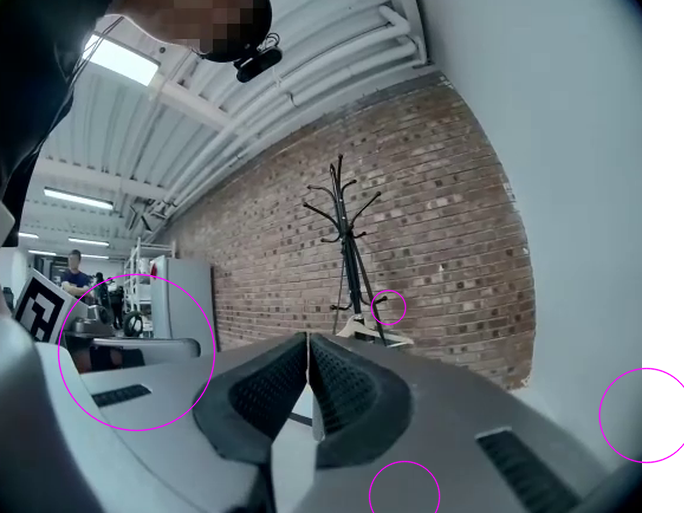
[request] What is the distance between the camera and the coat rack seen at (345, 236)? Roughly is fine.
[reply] 0.8 metres
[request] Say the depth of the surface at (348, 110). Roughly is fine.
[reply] 1.2 metres
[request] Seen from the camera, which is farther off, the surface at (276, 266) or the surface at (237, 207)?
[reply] The surface at (237, 207)
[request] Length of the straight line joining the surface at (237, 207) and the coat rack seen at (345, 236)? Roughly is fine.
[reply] 1.5 metres
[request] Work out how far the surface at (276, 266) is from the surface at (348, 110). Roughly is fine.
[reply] 1.4 metres
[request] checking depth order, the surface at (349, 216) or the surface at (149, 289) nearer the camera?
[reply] The surface at (349, 216)
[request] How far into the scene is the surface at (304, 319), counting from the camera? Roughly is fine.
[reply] 1.3 metres
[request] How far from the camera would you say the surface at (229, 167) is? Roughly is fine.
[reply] 1.7 metres
